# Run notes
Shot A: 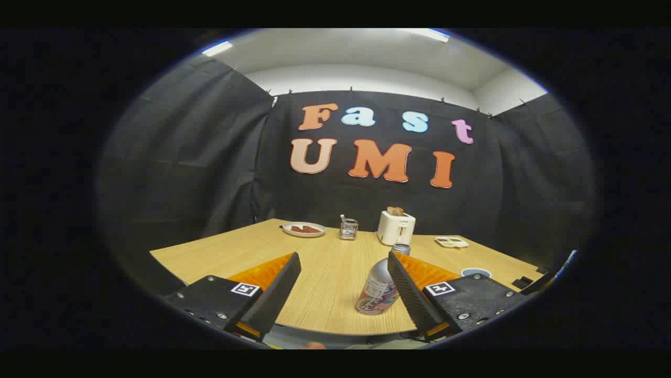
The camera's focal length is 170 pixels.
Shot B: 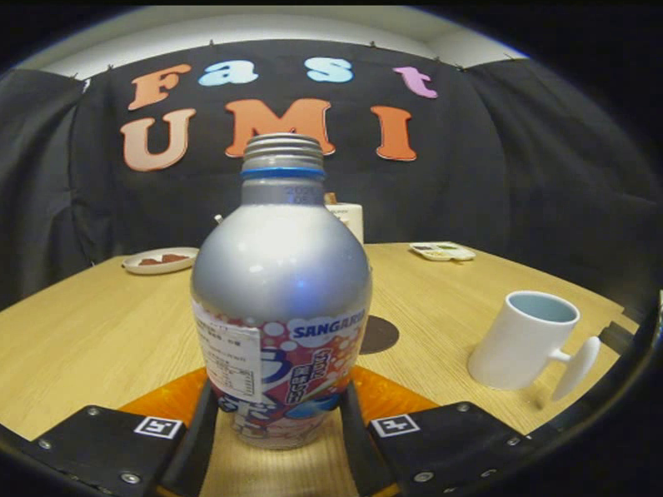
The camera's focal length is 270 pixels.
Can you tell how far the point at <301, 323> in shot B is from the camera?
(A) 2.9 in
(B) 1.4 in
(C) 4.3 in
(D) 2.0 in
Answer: A
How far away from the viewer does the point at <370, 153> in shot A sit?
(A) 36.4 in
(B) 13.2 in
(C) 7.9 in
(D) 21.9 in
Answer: A
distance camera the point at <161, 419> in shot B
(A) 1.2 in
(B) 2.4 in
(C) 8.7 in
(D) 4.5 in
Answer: B
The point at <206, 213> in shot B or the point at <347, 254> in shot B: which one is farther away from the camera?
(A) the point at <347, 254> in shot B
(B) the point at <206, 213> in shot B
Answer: B
